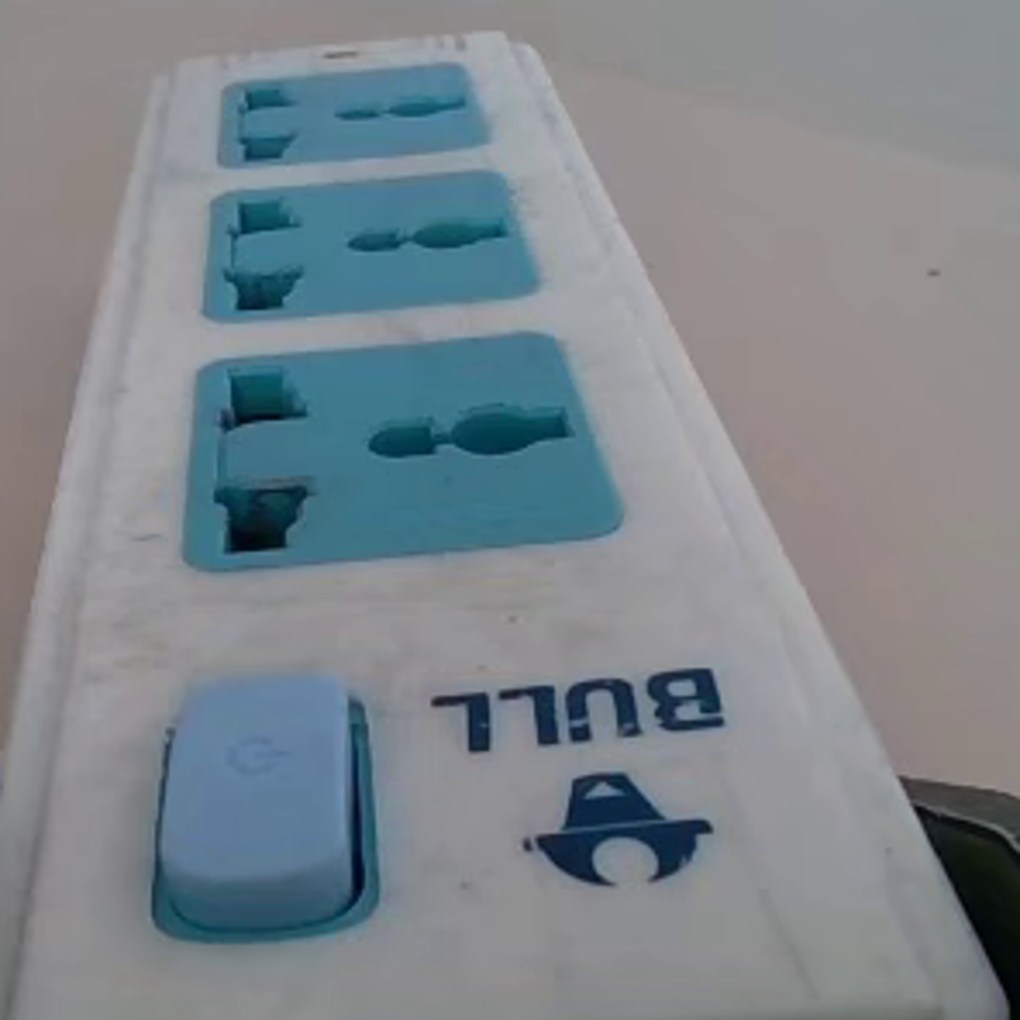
Input: How many millimetres is the blue switch from the camera along each axis? The axes are x right, y down, z forward; give signed x, y, z.
Output: (-3, 10, 70)
Input: If the camera's axes are x right, y down, z forward, what are the coordinates of the power strip relative to the camera, in millimetres?
Output: (8, 13, 70)
